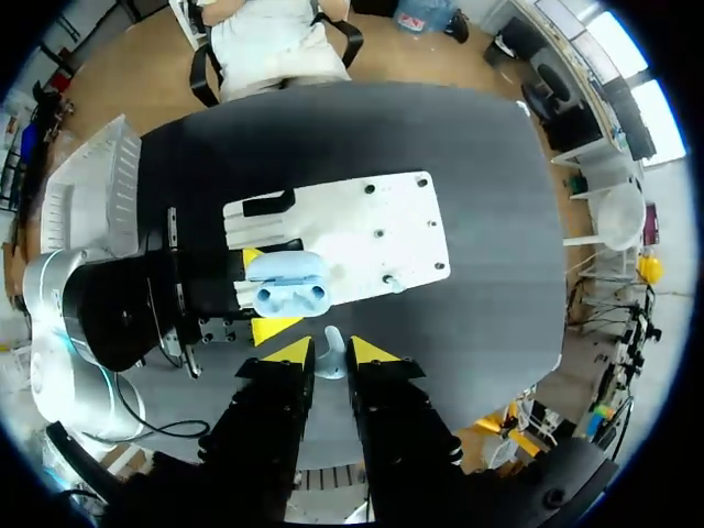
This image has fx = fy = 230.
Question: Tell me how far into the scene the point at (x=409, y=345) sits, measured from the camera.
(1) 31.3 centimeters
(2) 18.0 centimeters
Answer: (1)

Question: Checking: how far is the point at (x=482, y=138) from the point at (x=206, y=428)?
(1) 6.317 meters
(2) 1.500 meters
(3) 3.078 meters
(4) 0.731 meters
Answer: (4)

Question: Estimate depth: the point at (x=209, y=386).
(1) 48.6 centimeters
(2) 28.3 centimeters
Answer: (2)

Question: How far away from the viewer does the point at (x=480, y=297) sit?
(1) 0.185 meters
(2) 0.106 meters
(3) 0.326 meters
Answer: (3)

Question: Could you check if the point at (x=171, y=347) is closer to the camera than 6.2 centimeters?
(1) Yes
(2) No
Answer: (2)

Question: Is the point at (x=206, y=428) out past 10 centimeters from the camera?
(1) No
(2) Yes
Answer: (2)

